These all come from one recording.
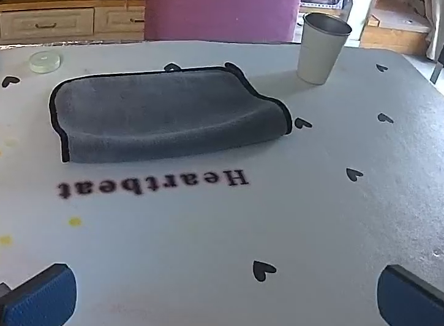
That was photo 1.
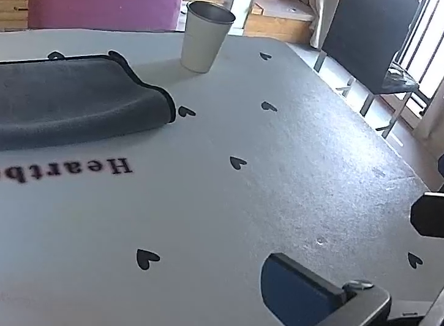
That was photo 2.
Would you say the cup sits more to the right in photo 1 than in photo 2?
Yes

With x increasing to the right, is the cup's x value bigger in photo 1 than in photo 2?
Yes

